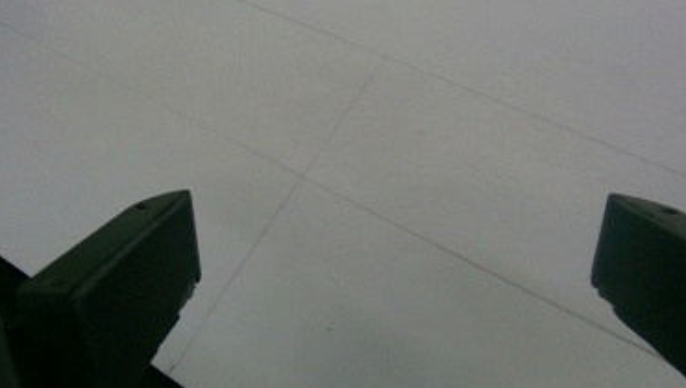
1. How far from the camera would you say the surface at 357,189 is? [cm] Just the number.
20.7
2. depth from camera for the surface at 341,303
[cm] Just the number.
18.5
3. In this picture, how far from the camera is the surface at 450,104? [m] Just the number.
0.225
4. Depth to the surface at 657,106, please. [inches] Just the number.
8.5
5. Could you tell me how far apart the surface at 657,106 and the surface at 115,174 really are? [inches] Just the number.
11.8
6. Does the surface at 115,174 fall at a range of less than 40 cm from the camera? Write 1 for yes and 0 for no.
1
